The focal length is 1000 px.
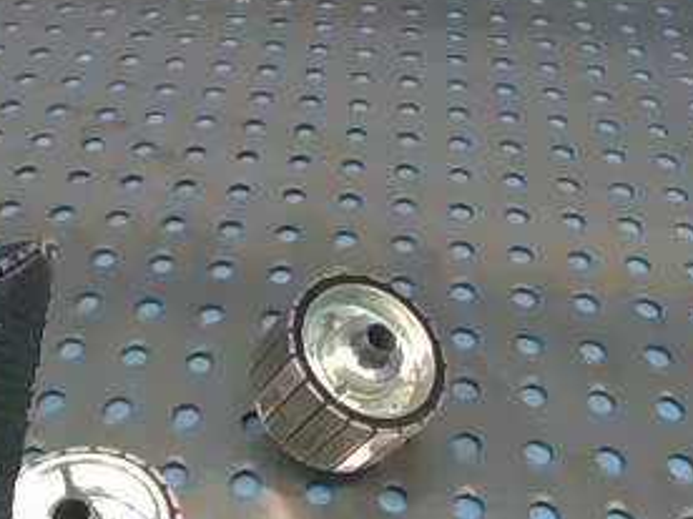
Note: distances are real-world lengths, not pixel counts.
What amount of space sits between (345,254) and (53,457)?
0.347 feet

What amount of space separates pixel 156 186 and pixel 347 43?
0.321 feet

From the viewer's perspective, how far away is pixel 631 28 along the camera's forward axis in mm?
364

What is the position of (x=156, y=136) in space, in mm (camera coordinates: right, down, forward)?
(-58, -37, 296)

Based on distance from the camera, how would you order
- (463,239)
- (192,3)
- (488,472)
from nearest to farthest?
(488,472), (463,239), (192,3)

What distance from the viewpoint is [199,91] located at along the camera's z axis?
31.3 centimetres

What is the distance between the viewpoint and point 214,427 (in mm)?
224

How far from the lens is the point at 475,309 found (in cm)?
25.5

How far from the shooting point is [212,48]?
332 mm

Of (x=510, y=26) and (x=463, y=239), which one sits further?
(x=510, y=26)

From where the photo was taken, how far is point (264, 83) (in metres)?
0.320

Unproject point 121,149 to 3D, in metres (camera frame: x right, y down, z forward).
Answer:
(-0.068, -0.033, 0.291)

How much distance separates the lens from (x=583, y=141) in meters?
0.309

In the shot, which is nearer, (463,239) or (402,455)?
(402,455)

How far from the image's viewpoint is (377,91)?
1.053 feet

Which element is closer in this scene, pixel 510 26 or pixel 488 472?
pixel 488 472

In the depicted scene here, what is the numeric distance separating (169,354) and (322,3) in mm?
174

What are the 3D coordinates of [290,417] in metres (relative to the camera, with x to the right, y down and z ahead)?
(-0.012, 0.032, 0.204)

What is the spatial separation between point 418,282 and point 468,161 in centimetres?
5.4

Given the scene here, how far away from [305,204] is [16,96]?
0.102m

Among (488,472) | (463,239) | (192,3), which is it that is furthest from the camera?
(192,3)

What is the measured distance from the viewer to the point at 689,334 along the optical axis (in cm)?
25.4
